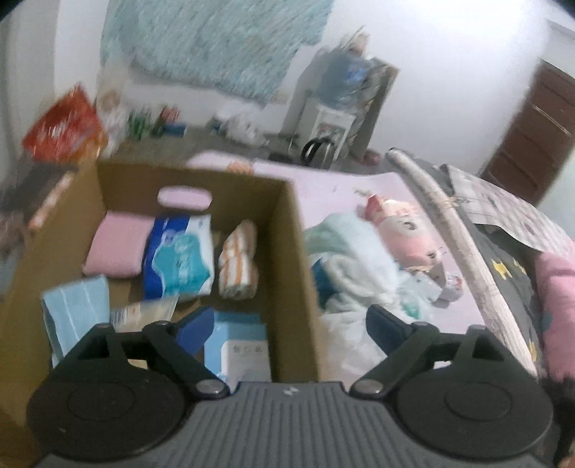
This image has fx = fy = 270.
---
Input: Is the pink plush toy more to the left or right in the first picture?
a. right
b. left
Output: a
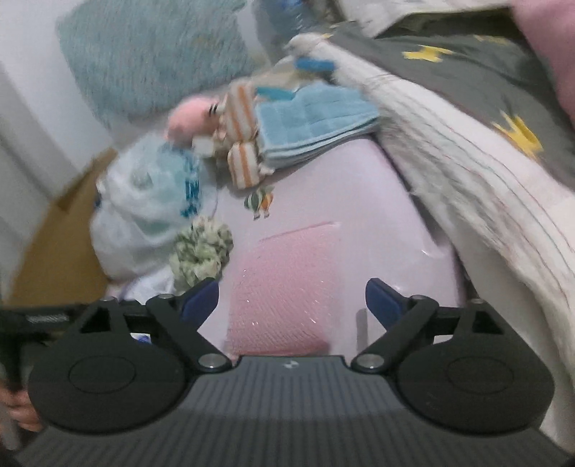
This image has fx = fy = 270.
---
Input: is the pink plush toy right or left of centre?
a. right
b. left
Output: b
